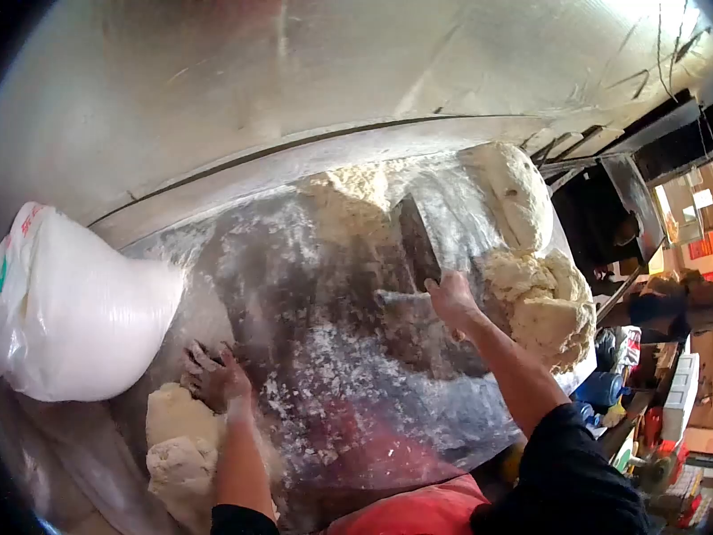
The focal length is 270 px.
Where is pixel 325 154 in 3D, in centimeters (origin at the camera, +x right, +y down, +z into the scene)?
(-5.7, -20.1, 45.8)

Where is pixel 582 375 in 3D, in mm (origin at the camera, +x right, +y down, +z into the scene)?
(684, 330, 574)

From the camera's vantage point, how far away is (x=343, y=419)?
0.493 meters

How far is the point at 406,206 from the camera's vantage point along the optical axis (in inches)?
20.37

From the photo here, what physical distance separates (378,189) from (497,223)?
12.64 inches

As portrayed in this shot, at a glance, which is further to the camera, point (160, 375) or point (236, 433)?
point (160, 375)

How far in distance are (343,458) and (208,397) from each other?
30.2cm

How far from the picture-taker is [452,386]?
0.534 m

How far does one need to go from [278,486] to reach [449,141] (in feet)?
2.916

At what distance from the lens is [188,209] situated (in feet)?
1.644

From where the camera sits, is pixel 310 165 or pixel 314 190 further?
pixel 314 190

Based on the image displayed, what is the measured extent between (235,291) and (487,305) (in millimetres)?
567

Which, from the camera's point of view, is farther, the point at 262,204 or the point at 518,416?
the point at 262,204

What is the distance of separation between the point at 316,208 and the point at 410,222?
0.196 metres

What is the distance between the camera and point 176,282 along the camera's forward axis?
18.26 inches

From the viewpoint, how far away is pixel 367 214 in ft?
1.839

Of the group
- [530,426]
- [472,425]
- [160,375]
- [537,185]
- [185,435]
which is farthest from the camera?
[537,185]

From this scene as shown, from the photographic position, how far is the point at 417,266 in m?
0.533

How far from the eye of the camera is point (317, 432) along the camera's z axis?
480mm

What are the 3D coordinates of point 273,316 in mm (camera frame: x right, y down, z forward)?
(-163, 94, 513)

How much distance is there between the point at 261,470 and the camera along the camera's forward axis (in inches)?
12.47

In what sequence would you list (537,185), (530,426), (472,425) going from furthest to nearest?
(537,185) → (472,425) → (530,426)

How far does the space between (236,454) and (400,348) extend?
0.377 metres
